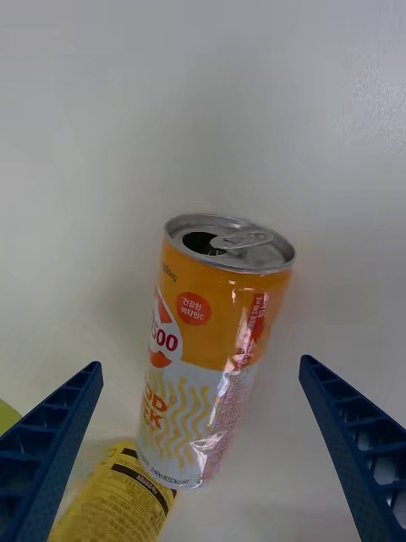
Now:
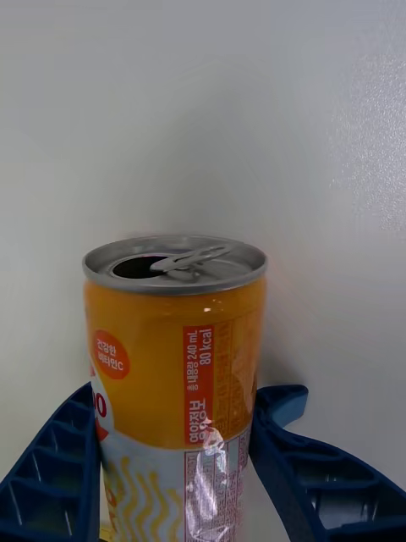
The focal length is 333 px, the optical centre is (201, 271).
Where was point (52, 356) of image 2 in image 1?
[85, 307]
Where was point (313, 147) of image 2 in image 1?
[282, 143]
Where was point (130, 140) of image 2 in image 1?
[146, 135]
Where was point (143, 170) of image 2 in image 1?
[156, 159]
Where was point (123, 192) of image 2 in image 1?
[140, 176]
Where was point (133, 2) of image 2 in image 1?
[146, 29]
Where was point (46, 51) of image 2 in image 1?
[77, 64]
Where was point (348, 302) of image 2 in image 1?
[310, 257]
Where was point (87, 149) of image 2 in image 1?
[112, 142]
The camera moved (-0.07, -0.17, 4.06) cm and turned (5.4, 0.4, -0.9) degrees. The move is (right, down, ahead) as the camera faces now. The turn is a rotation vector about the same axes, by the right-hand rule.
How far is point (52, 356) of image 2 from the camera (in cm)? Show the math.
Match in image 1: (85, 307)
Lens distortion: small
With the camera's turn undone = (85, 307) rotated by (-5.4, -0.4, 0.9) degrees = (80, 337)
Disparity in x = 80 - 52 = 28 px
Pixels from centre = 80 - 201 = -121 px
Depth = (focal length * move right - pixels from centre * move ahead) / disparity = (333 * (-0.07) - (-121) * 4.06) / 28 = (-23.31 - (-491.26)) / 28 = 467.95 / 28 = 16.7 cm
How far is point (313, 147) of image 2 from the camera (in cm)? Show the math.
Match in image 1: (282, 143)
Lens distortion: small
With the camera's turn undone = (282, 143) rotated by (-5.4, -0.4, 0.9) degrees = (279, 179)
Disparity in x = 279 - 313 = -34 px
Pixels from centre = 279 - 201 = 78 px
Depth = (focal length * move right - pixels from centre * move ahead) / disparity = (333 * (-0.07) - 78 * 4.06) / (-34) = (-23.31 - 316.68) / (-34) = -339.99 / (-34) = 10.0 cm
